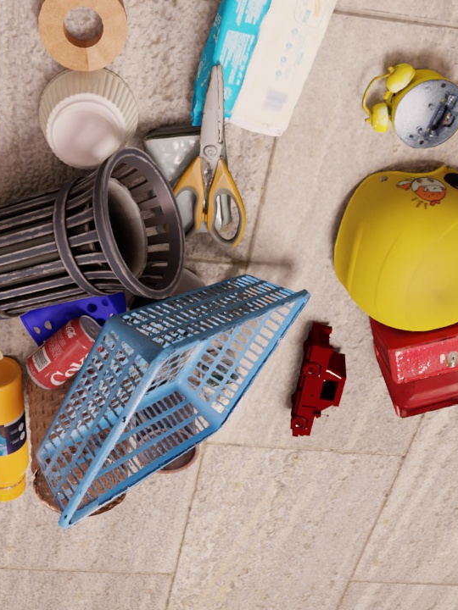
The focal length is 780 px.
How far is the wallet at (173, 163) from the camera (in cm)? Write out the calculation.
Opposite edges: (178, 123), (232, 237)
Real span across the view ≈ 15.1 cm
Span in pixels = sqrt((232 - 178)^2 + (237 - 123)^2) = 126 px
Depth = focal length * real span / span in pixels = 780 * 15.1 / 126 = 93.5 cm
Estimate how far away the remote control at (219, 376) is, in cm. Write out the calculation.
Opposite edges: (211, 346), (226, 409)
Real span across the view ≈ 9.4 cm
Span in pixels = sqrt((226 - 211)^2 + (409 - 346)^2) = 65 px
Depth = focal length * real span / span in pixels = 780 * 9.4 / 65 = 112.8 cm
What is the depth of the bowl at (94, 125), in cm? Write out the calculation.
Opposite edges: (87, 71), (87, 169)
Real span across the view ≈ 11.0 cm
Span in pixels = 169 - 71 = 98 px
Depth = focal length * real span / span in pixels = 780 * 11.0 / 98 = 87.6 cm
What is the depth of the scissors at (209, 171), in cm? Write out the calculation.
Opposite edges: (212, 66), (239, 241)
Real span across the view ≈ 20.0 cm
Span in pixels = sqrt((239 - 212)^2 + (241 - 66)^2) = 177 px
Depth = focal length * real span / span in pixels = 780 * 20.0 / 177 = 88.1 cm
